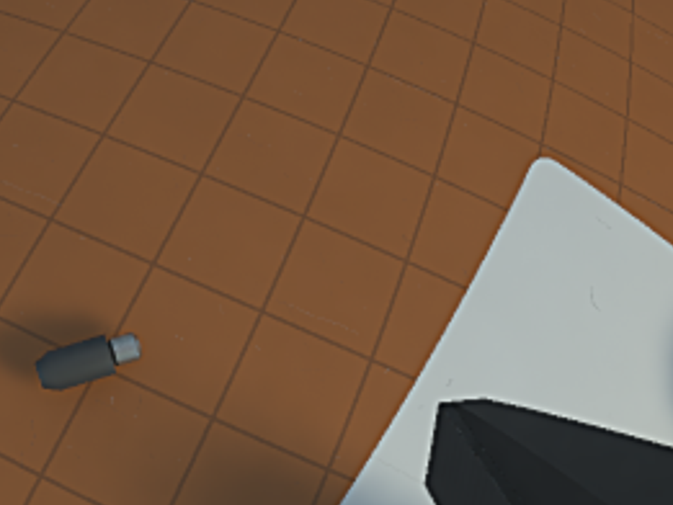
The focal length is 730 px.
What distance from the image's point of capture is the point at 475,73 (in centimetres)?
45.1

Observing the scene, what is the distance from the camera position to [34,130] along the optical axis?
36.5 centimetres

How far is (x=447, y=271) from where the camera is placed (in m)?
0.38

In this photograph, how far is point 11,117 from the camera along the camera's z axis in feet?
1.20

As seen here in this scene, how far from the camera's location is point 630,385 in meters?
0.38

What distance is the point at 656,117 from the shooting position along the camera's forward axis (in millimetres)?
477

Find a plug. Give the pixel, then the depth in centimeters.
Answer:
[86,362], 30.0 centimeters

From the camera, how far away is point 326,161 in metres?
0.40
